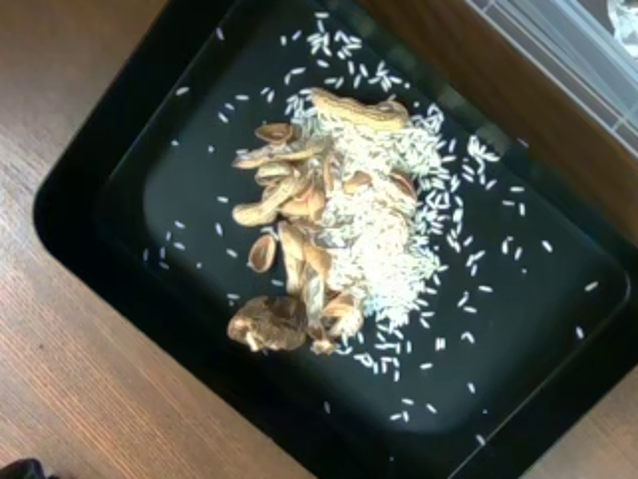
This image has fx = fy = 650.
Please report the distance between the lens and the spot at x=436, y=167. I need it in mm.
The depth is 324 millimeters.
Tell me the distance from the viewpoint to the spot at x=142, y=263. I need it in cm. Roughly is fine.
Around 36 centimeters.
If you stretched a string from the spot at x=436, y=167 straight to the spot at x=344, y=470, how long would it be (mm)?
About 167 millimeters apart.
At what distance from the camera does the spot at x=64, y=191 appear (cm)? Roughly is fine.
34 centimeters or so.
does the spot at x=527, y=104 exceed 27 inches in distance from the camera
No
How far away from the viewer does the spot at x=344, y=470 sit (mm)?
Depth: 342 millimeters.
